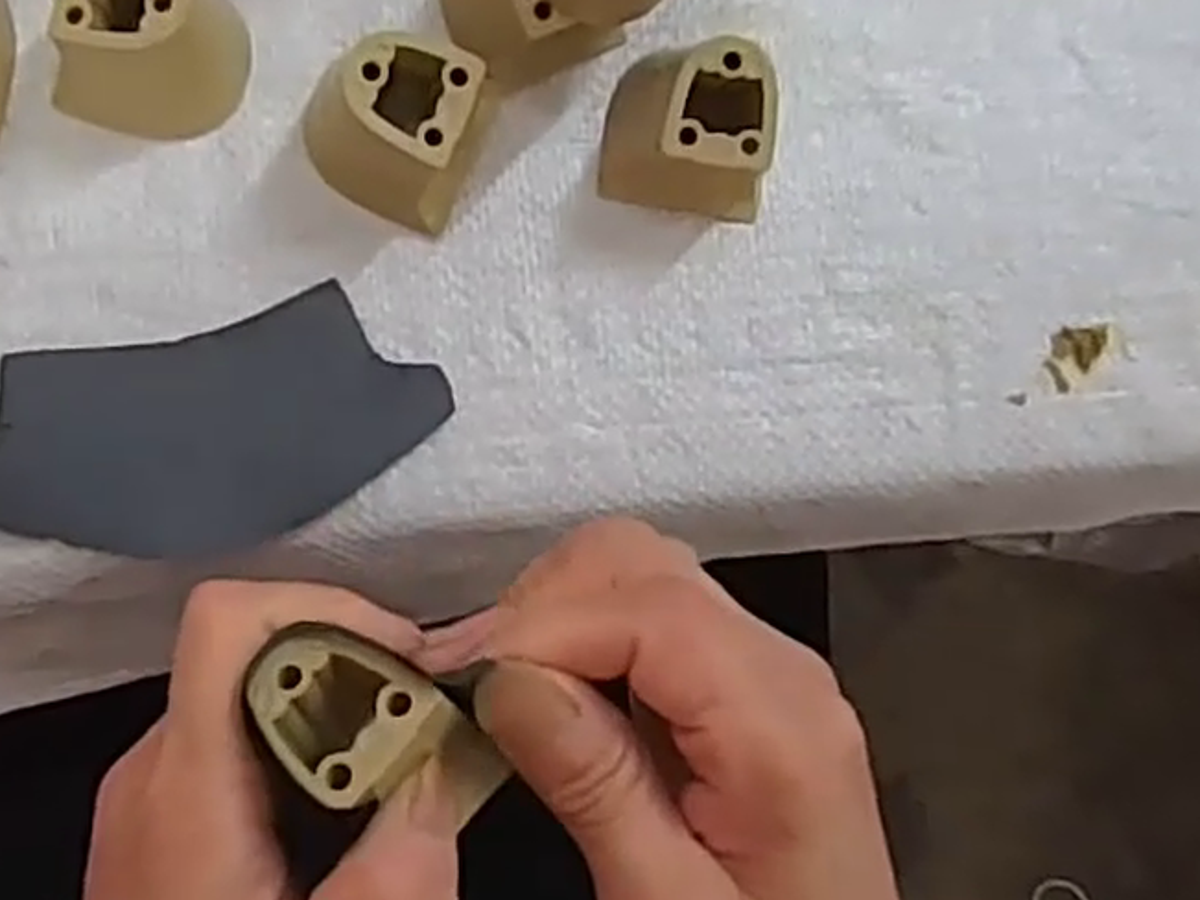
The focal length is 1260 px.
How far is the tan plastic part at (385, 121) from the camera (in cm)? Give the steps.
Edge pixels: (445, 40), (371, 212)
True span ~ 4.7 cm
Apparent span = sqrt((445 - 371)**2 + (212 - 40)**2) = 187 px
Depth = focal length * true span / apparent span = 1260 * 4.7 / 187 = 31.7 cm
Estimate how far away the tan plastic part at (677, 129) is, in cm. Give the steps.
Edge pixels: (720, 36), (720, 221)
True span ~ 4.8 cm
Apparent span = 221 - 36 = 185 px
Depth = focal length * true span / apparent span = 1260 * 4.8 / 185 = 32.7 cm
